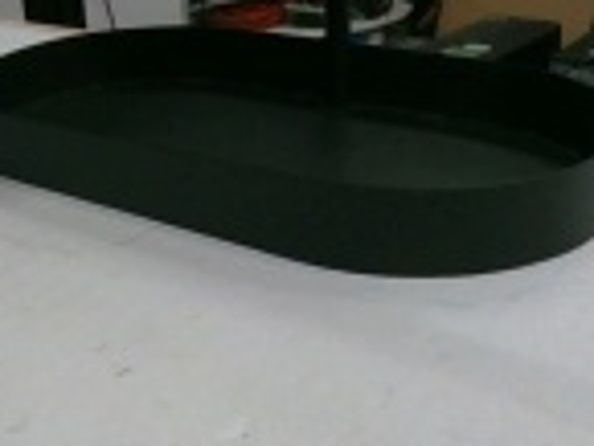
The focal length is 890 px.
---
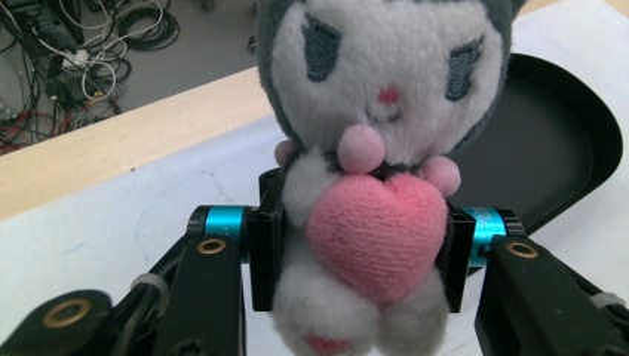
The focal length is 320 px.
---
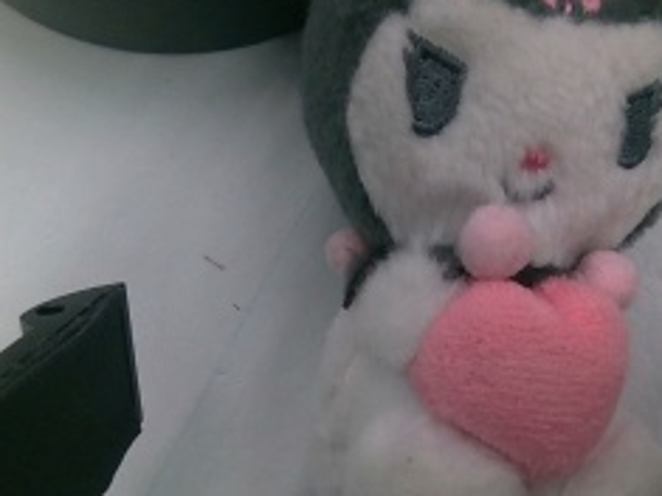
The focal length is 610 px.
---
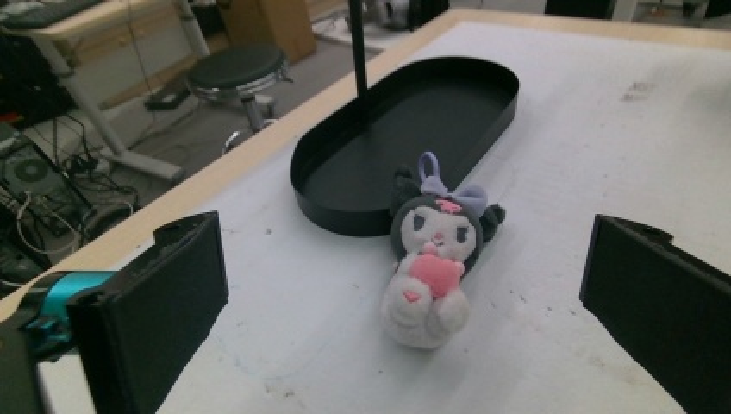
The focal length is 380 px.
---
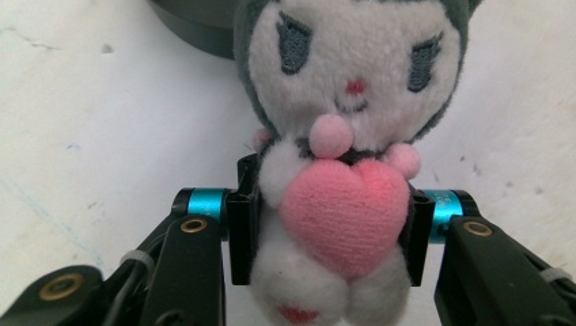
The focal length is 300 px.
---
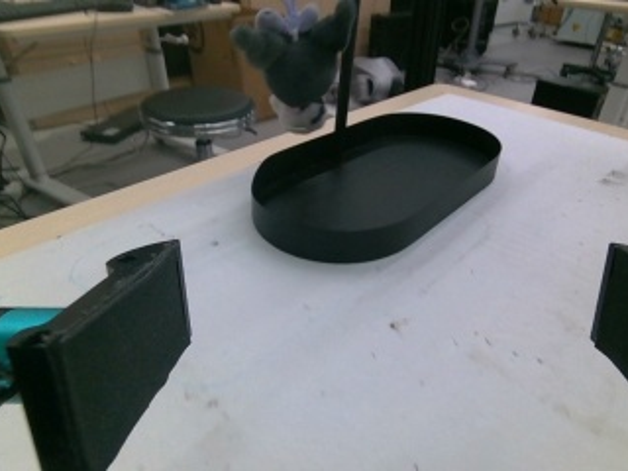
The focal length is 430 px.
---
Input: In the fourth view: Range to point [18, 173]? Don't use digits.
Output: one hundred eighteen centimetres
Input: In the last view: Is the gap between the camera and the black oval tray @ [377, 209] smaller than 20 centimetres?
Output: no
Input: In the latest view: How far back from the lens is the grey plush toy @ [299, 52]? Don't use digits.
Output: thirty-nine centimetres
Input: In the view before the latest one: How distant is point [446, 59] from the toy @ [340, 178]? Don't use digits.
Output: four centimetres
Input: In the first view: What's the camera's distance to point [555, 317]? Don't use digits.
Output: twenty-five centimetres
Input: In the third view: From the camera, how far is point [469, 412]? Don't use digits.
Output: seven centimetres
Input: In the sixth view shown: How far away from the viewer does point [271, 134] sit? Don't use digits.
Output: two hundred twelve centimetres
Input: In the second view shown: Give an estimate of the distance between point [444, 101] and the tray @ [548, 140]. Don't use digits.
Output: thirty centimetres
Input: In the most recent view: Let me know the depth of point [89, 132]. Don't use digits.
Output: one hundred ninety-eight centimetres
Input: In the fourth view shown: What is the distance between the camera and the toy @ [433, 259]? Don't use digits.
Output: twenty-two centimetres
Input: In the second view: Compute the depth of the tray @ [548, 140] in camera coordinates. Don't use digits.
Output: thirty centimetres
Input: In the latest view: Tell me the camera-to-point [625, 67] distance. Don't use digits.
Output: one hundred twelve centimetres
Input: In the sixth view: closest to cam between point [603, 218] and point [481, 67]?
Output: point [603, 218]
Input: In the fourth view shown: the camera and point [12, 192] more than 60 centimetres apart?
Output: yes
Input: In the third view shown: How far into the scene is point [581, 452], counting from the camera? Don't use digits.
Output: seven centimetres
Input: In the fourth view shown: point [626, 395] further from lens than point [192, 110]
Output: no
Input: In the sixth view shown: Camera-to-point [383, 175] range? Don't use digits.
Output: forty-four centimetres
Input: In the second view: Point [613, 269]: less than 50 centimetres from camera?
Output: yes
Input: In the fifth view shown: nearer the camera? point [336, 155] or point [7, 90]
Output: point [336, 155]
